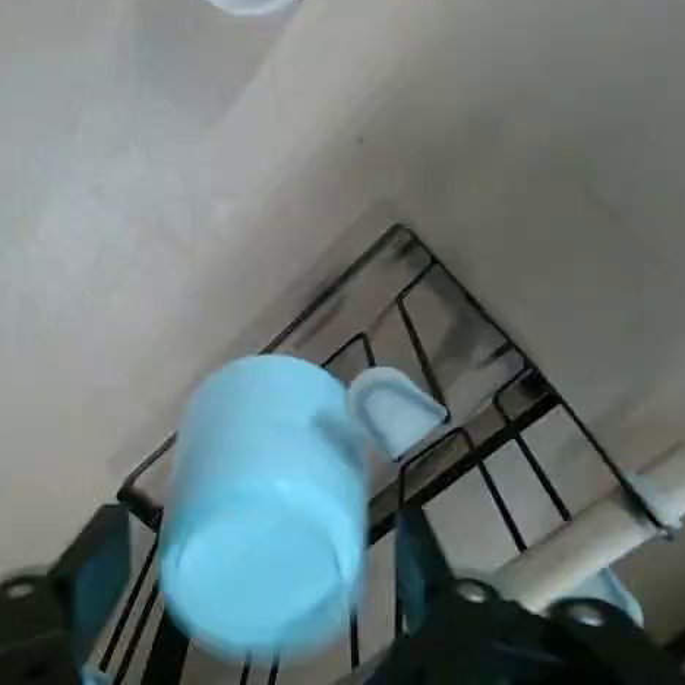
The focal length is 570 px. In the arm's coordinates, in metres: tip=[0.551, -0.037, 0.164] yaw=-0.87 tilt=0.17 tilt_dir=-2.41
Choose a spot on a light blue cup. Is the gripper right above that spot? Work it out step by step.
Light blue cup: pixel (264, 493)
Going straight down, the gripper lands at: (265, 525)
Gap right in the picture ≈ 0.001 m
Gap up in the picture ≈ 0.015 m
Picture right, in the arm's axes = (cos(yaw), sin(yaw)) = (cos(-0.87), sin(-0.87)) = (0.645, -0.764)
Picture up, in the arm's axes = (-sin(yaw), cos(yaw)) = (0.764, 0.645)
Move = gap right × picture right + gap up × picture up = 0.001 × (0.645, -0.764) + 0.015 × (0.764, 0.645) = (0.012, 0.009) m
Goal = tip + move = (0.551, -0.037) + (0.012, 0.009) = (0.563, -0.028) m
Length of the move = √(0.012² + 0.009²) = 0.015 m
Lined up (within 0.02 m)? 0.015 < 0.02, so yes
